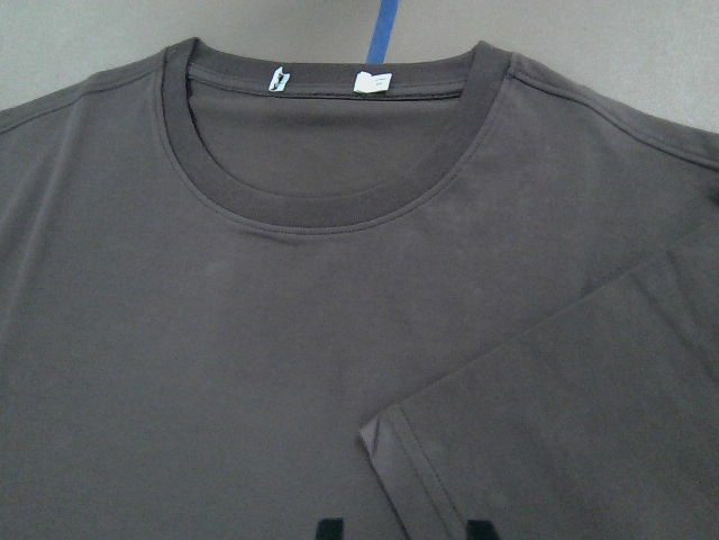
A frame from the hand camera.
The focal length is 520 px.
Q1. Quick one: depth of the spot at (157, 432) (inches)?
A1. about 9.8 inches

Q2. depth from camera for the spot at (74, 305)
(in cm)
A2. about 27.7 centimeters

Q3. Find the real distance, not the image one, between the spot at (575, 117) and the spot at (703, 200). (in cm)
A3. about 6.9 centimeters

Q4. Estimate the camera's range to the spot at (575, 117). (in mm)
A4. about 254 millimeters

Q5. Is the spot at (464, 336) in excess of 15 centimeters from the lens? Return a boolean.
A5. true

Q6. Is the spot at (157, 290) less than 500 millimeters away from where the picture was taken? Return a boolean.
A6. true

